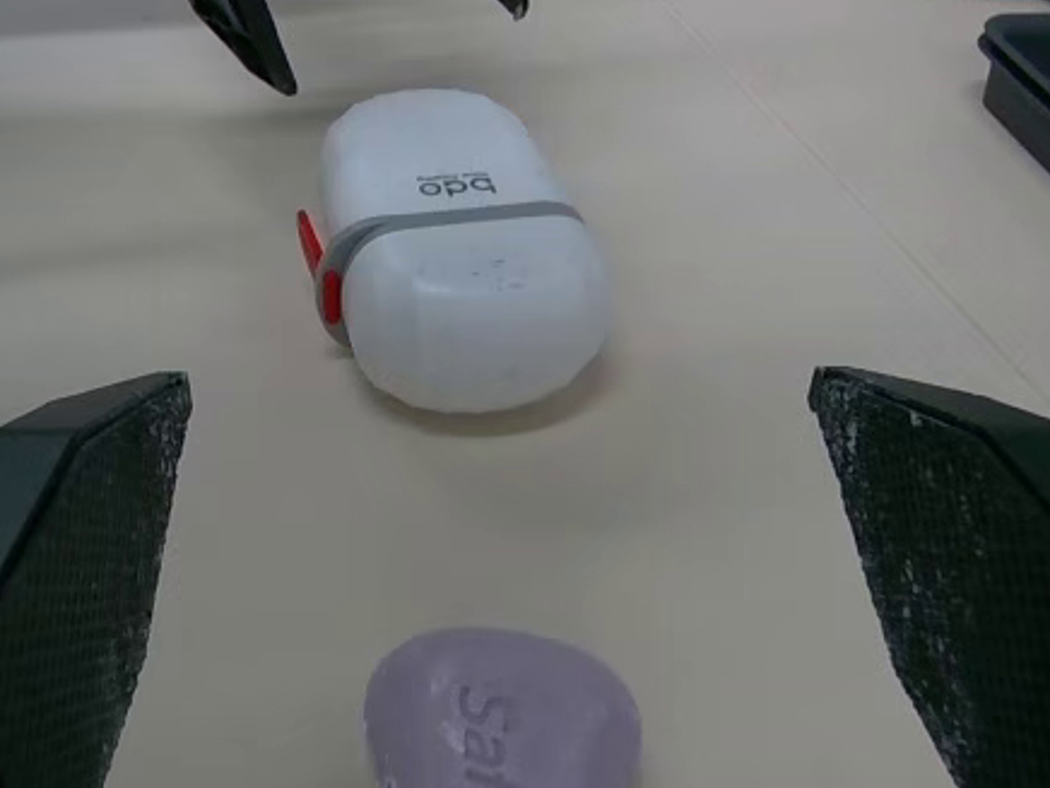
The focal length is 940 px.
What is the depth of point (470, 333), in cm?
21.6
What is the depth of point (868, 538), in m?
0.092
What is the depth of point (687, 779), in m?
0.167
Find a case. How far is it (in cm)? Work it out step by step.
Pixel: (456, 247)
Edges: (328, 329), (554, 186)
Apparent span = sqrt((554 - 328)^2 + (329 - 186)^2) = 267 px
Actual span ≈ 6.9 cm
Distance = focal length * actual span / apparent span = 940 * 6.9 / 267 = 24.3 cm
